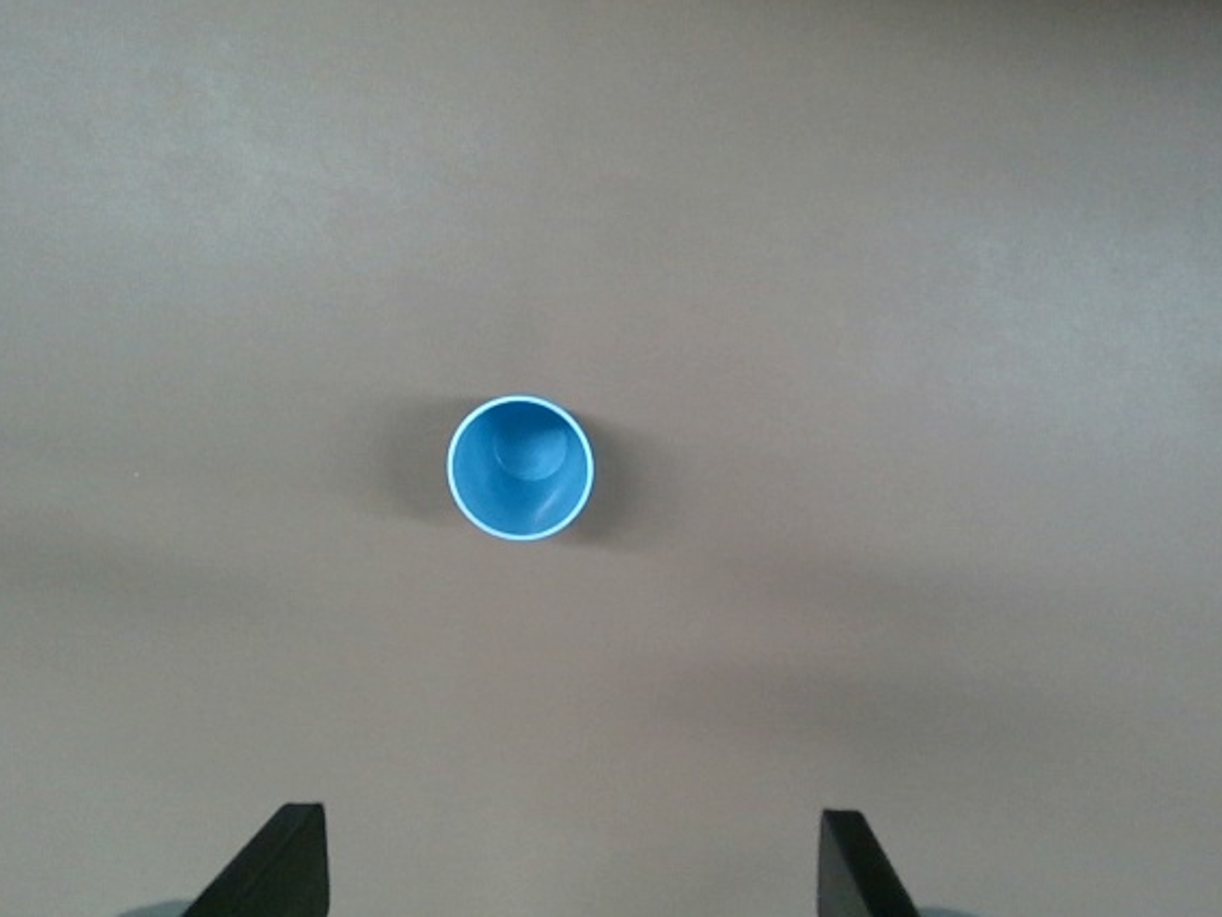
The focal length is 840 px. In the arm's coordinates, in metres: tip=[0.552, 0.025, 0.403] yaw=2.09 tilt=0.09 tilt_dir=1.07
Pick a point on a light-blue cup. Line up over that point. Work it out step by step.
Light-blue cup: pixel (523, 469)
Going straight down, the gripper lands at: (585, 494)
Offset right in the image ≈ -0.042 m
Offset up in the image ≈ 0.018 m
Image right, in the arm's axes = (cos(yaw), sin(yaw)) = (cos(2.09), sin(2.09)) = (-0.496, 0.868)
Image up, in the arm's axes = (-sin(yaw), cos(yaw)) = (-0.868, -0.496)
Move = offset right × image right + offset up × image up = -0.042 × (-0.496, 0.868) + 0.018 × (-0.868, -0.496) = (0.005, -0.045) m
Target = tip + move = (0.552, 0.025) + (0.005, -0.045) = (0.557, -0.020) m
Length of the move = √(0.005² + (-0.045)²) = 0.045 m
Lined up before moving (within 0.02 m)? 0.045 ≥ 0.02, so no
